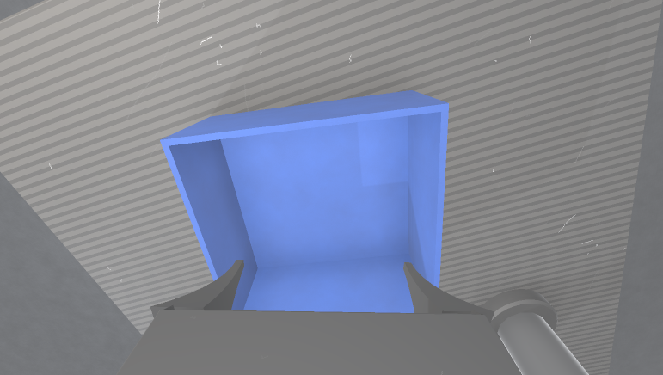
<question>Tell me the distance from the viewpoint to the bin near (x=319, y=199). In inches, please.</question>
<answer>11.5 in or so.</answer>
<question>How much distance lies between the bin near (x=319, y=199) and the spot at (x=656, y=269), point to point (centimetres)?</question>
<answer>Around 168.0 cm.</answer>
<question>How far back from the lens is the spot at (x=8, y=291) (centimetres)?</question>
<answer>Roughly 122.1 cm from the viewpoint.</answer>
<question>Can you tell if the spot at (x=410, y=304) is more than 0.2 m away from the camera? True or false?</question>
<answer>true</answer>
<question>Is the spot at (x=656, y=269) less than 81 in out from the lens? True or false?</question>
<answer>true</answer>
